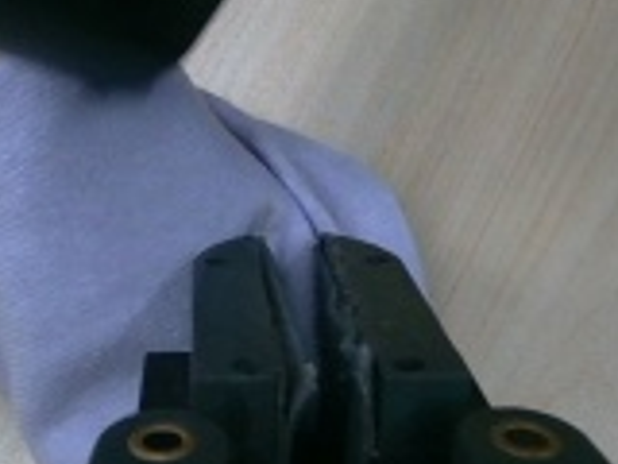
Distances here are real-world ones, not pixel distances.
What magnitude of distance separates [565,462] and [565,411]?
7.4 centimetres

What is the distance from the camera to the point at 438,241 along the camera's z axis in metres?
0.143

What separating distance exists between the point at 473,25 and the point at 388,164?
0.035 m

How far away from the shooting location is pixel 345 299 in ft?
0.276

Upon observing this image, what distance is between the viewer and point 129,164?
9.2 centimetres

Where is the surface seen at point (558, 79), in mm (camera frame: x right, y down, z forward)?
(45, -28, 158)

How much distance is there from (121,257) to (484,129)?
0.269 feet

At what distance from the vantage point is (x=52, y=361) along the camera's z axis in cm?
9.3

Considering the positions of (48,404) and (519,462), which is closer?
(519,462)

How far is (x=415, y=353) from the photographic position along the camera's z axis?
74mm

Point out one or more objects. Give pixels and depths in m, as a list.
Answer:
- lilac cloth (63, 237): 0.092 m

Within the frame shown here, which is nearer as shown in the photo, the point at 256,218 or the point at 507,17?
the point at 256,218

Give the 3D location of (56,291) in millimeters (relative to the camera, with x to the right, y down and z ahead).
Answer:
(-29, 7, 92)

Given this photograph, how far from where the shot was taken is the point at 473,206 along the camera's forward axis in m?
0.146

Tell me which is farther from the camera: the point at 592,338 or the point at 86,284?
the point at 592,338

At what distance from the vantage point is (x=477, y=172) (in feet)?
0.489

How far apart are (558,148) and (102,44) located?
9.5 centimetres

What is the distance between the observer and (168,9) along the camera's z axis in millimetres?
83
